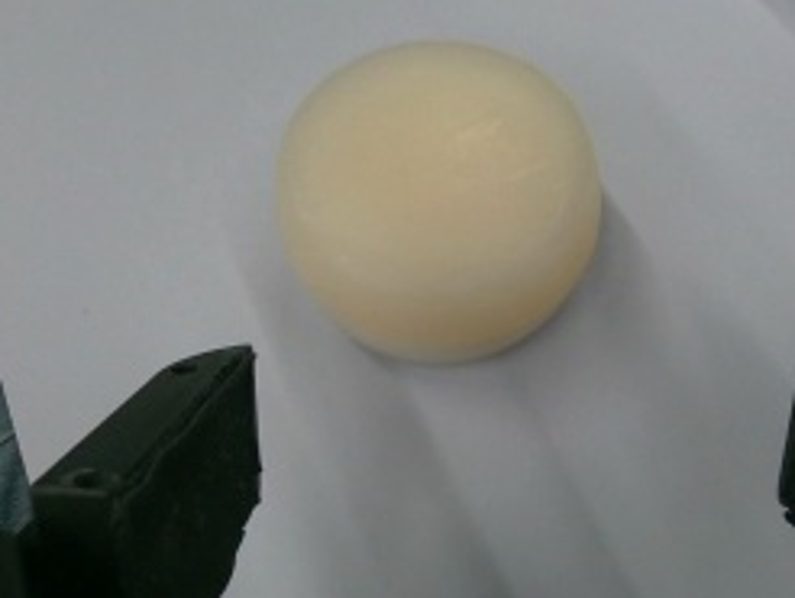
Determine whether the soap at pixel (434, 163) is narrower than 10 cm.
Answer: Yes
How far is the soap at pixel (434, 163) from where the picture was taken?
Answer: 12.9 cm
